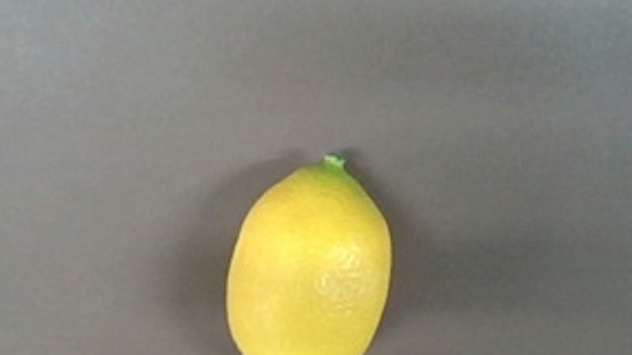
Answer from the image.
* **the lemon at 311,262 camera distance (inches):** 12.5
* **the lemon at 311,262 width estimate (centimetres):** 7.2
